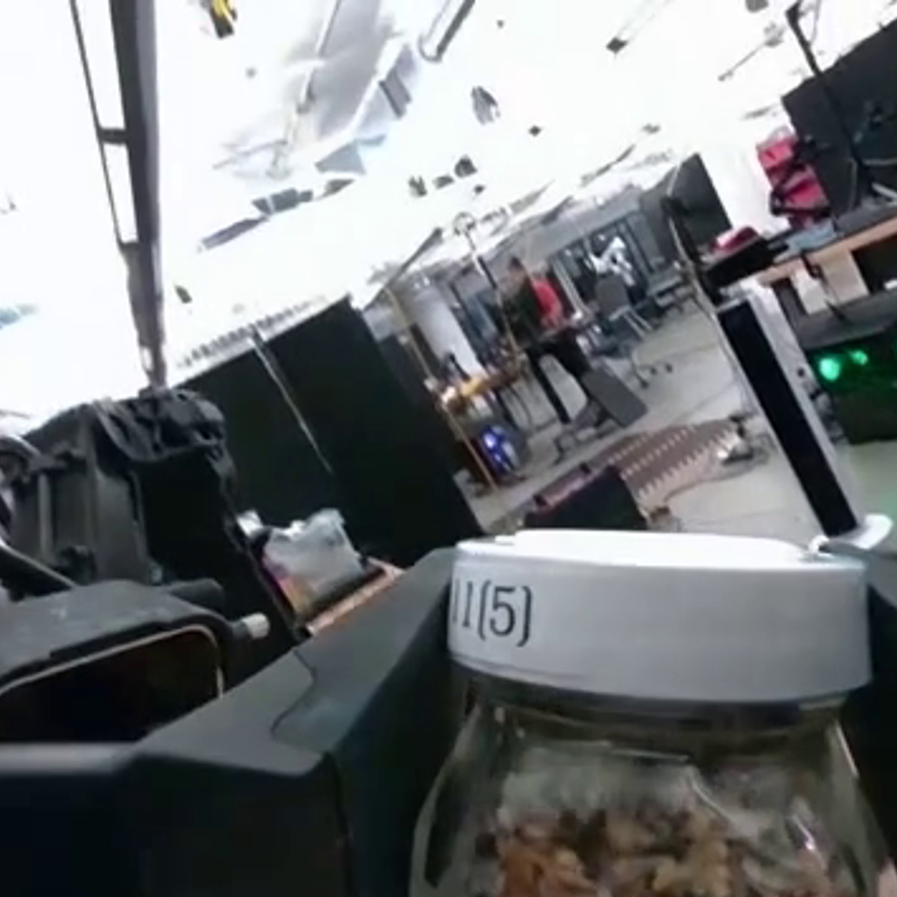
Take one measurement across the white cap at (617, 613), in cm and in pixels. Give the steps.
Physical size ≈ 4.3 cm
Edge pixels: (450, 603), (866, 629)
Apparent size = √((866 − 450)² + (629 − 603)²) = 417 px
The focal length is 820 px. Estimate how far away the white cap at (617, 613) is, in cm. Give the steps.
Depth = focal length × physical size / apparent size = 820 × 4.3 / 417 = 8.5 cm
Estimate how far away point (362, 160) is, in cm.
564.0
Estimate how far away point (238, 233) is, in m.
5.453
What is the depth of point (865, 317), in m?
4.015
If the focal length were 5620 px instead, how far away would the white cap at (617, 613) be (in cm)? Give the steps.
Depth = focal length × physical size / apparent size = 5620 × 4.3 / 417 = 58.0 cm
